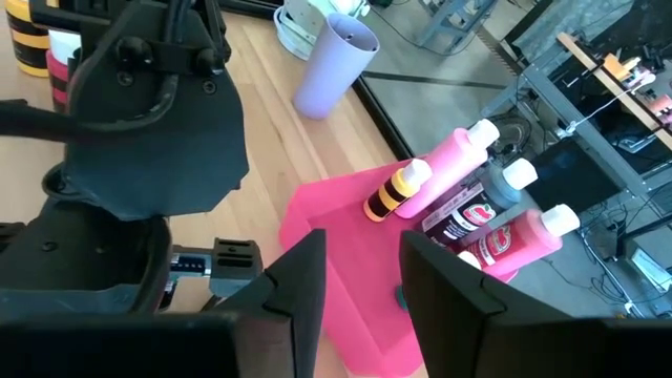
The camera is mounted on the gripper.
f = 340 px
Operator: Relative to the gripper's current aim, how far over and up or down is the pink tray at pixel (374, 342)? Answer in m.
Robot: right 0.021 metres, down 0.155 metres
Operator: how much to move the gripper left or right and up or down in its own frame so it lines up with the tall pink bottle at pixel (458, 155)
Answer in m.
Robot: right 0.128 metres, down 0.047 metres
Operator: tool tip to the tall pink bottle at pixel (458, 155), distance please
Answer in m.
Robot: 0.307 metres
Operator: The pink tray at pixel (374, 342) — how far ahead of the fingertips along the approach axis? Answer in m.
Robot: 0.113 metres
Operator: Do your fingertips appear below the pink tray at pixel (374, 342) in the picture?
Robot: no
